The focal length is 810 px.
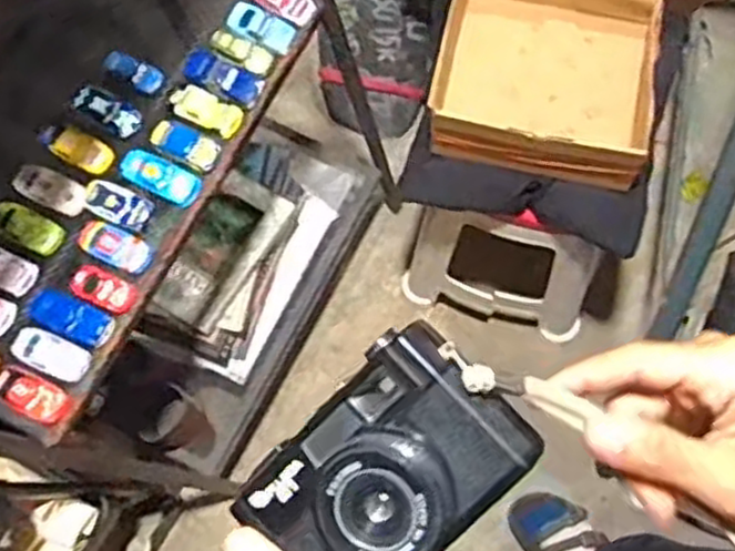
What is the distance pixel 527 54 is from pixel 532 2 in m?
0.068

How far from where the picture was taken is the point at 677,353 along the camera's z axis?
0.980ft

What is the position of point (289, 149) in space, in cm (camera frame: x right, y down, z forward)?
(-12.3, -20.5, 133.6)

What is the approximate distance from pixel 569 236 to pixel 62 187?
626 mm

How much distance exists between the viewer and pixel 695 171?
1.534 metres

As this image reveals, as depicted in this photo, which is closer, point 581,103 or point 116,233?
point 116,233

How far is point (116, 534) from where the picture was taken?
135.8 centimetres

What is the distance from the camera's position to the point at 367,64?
1.546 m

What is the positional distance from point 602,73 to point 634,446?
864 millimetres

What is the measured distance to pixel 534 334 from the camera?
148.4 centimetres

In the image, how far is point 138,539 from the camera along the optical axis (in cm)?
137.4

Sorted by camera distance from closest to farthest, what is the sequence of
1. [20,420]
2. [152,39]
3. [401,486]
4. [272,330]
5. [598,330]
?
[401,486], [20,420], [152,39], [272,330], [598,330]

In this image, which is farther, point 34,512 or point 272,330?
point 272,330

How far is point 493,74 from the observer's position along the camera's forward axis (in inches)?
43.52

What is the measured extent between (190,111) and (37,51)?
0.211 meters

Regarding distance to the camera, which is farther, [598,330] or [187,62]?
[598,330]

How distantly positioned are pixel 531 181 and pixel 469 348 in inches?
22.63

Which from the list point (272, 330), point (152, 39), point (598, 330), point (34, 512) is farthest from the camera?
point (598, 330)

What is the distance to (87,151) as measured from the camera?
2.950ft

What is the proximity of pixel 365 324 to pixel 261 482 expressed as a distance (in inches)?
47.17

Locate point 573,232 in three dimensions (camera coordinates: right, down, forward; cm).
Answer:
(27.1, -5.7, 104.4)

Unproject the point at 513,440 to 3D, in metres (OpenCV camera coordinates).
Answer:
(0.054, 0.060, 0.294)

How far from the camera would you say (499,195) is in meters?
1.041
